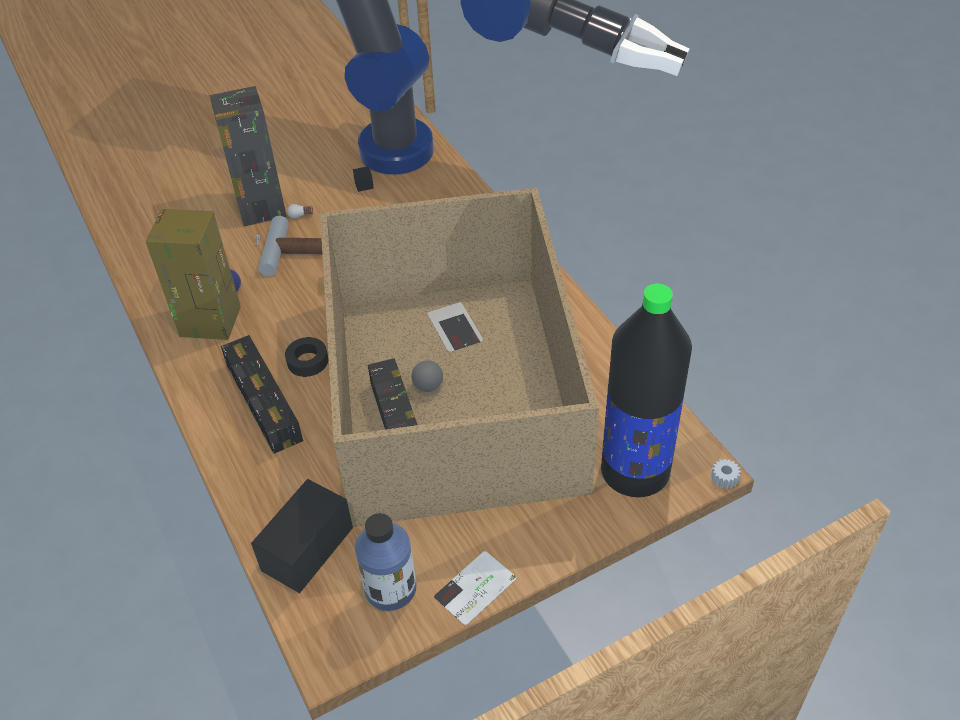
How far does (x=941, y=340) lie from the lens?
236.2cm

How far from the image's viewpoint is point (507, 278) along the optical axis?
1559 millimetres

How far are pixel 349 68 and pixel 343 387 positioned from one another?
587 mm

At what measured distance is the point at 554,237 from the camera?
2638 millimetres

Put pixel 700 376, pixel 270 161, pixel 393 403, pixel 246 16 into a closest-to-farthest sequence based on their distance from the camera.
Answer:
pixel 393 403 → pixel 270 161 → pixel 246 16 → pixel 700 376

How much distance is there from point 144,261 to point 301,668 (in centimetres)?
75.2

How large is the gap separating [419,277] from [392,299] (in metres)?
0.06

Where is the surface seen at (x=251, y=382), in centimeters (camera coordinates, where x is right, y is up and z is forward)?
(-30.5, -3.0, 140.0)

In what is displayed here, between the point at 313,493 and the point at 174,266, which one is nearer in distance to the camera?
the point at 313,493

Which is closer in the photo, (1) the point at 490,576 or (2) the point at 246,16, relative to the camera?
(1) the point at 490,576

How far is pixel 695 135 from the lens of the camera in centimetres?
290.3

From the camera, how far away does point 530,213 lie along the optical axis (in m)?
1.47

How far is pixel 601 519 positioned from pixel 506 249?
438 mm

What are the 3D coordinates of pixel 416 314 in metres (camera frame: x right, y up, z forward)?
(-0.093, 0.066, 1.529)

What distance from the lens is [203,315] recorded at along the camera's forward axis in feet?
4.85

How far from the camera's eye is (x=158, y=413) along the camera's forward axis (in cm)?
229.4

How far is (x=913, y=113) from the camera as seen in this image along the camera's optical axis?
293.8 centimetres
